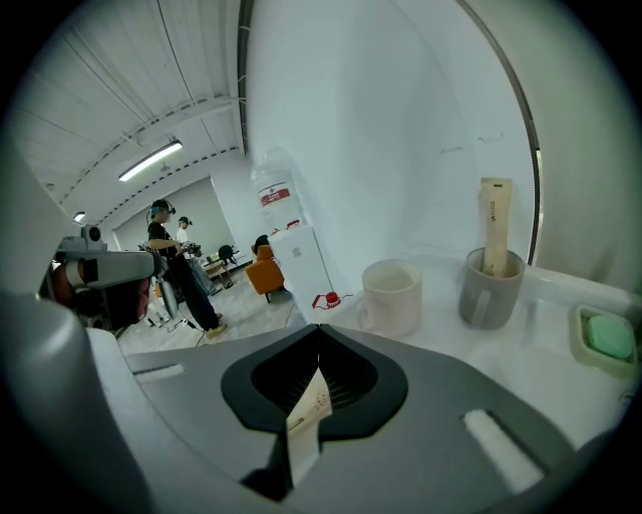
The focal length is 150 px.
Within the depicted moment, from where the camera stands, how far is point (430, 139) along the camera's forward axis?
0.201 meters

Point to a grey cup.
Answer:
[491,290]

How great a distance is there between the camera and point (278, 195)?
2.995ft

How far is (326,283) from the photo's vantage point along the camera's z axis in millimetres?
1126

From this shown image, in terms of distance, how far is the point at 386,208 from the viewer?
0.378m

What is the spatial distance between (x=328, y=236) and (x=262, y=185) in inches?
21.69

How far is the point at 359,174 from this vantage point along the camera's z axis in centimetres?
41.5

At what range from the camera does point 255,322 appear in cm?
152.3

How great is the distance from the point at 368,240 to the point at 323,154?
379 millimetres

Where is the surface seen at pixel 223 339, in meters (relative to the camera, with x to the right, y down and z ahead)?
(-1.097, 0.993, 1.374)

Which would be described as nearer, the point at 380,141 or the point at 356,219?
the point at 380,141

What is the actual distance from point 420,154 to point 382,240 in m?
0.260

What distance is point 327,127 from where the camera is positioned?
1.442ft

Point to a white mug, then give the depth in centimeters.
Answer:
(392, 296), 16.9 centimeters

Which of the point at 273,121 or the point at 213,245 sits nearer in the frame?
the point at 273,121

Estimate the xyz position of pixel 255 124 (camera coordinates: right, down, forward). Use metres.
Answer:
(-0.814, -1.551, 1.456)

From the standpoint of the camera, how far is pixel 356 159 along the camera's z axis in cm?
39.8

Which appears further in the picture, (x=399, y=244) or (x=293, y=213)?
(x=293, y=213)

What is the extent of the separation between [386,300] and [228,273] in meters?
3.995
